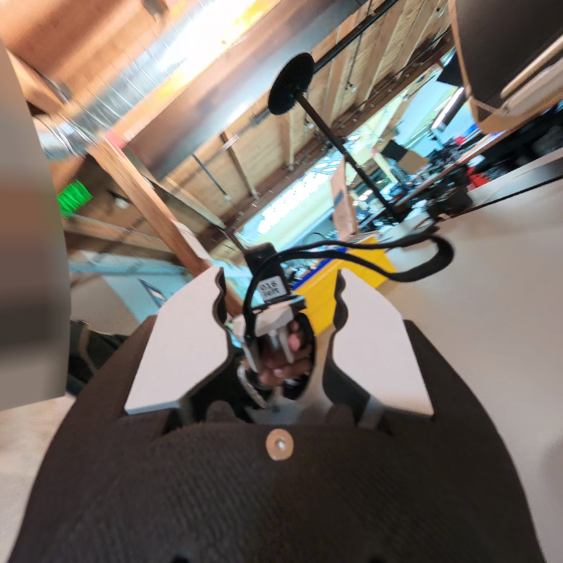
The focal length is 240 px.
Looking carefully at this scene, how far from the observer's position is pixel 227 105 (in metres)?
2.267

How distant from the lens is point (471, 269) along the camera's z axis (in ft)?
1.064

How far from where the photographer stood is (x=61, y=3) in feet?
5.480

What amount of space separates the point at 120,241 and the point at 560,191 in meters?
4.794

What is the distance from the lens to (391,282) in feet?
1.679

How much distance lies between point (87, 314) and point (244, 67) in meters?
3.999

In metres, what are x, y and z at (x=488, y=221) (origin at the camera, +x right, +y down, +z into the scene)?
(0.373, -0.108, 0.426)

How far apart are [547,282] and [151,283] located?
5567 mm

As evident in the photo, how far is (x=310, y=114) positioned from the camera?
1.633m

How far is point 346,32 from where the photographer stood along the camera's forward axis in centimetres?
366.0

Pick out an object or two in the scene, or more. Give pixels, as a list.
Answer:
- strap [396,268]

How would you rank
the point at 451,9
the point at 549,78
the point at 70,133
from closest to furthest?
the point at 549,78 < the point at 451,9 < the point at 70,133

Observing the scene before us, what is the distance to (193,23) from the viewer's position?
1658mm

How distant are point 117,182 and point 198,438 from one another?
8.596 ft

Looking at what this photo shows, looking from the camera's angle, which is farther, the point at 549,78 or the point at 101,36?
the point at 101,36

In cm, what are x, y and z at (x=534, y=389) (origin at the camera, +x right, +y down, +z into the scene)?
(15.7, 6.7, 14.7)

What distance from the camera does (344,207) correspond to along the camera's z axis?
1.352 metres

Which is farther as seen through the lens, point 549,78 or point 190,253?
point 190,253
